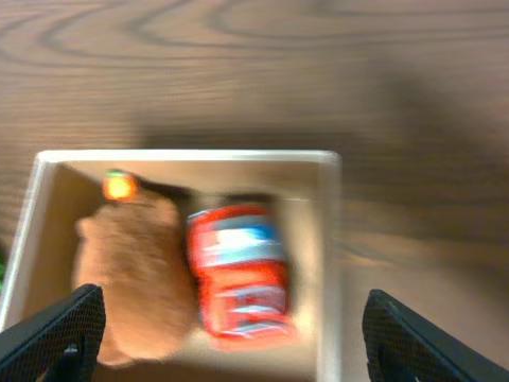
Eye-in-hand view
### Estimate how far from the lens the brown plush toy is. Use inches. A rough figure will do.
8 inches

### right shift needed to reach the brown plush toy?
no

